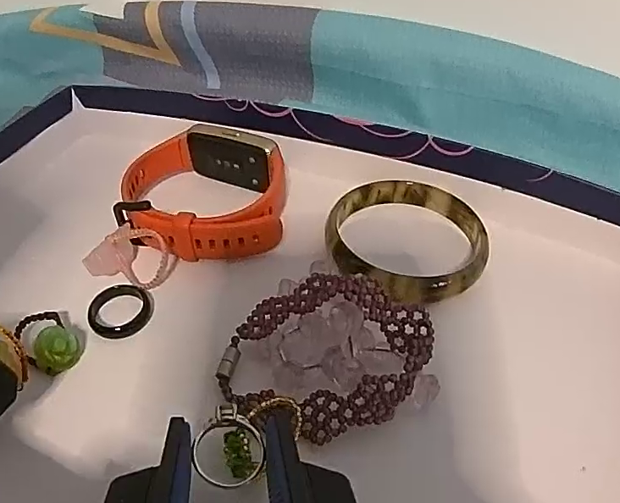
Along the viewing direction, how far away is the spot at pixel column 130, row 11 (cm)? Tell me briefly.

The distance between the lens and the spot at pixel column 130, row 11 is 32 cm.

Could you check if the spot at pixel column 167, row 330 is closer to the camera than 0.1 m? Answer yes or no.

No.

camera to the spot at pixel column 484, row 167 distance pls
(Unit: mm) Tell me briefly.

The spot at pixel column 484, row 167 lies at roughly 197 mm from the camera.

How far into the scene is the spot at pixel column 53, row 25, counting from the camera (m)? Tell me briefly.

Along the camera's viewing axis, the spot at pixel column 53, row 25 is 0.34 m out.

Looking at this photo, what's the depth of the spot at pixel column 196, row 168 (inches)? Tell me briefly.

Measured from the camera, the spot at pixel column 196, row 168 is 9 in away.

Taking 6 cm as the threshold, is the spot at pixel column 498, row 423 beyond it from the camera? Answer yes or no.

Yes.

